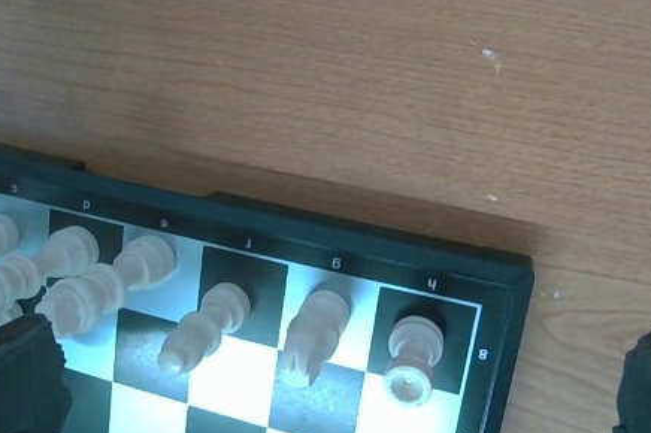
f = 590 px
[request] Tell me if the tool tip is pointed at the pawn at pixel (194,339) with no more than 4 centimeters of miss.
[reply] Nope.
[request] Quick check: fingertips to the pawn at pixel (194,339), along the approach axis, how far?
[reply] Around 5.8 centimeters forward.
